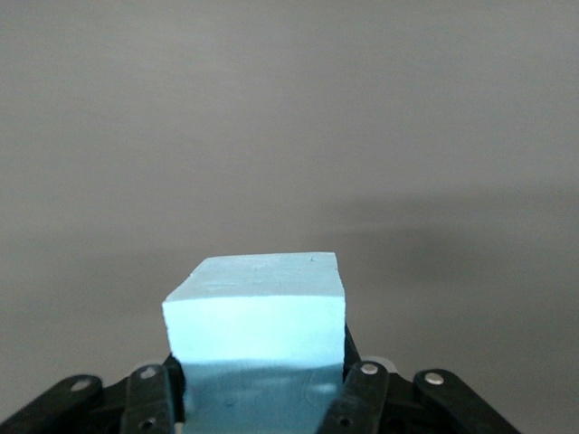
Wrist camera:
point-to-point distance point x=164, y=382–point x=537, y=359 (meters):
0.518
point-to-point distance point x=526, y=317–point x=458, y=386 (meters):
0.425
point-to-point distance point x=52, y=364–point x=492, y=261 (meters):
0.603
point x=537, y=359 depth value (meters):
0.455
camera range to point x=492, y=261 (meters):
0.423
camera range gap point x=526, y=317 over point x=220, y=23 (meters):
0.074
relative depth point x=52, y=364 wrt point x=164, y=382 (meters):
0.378
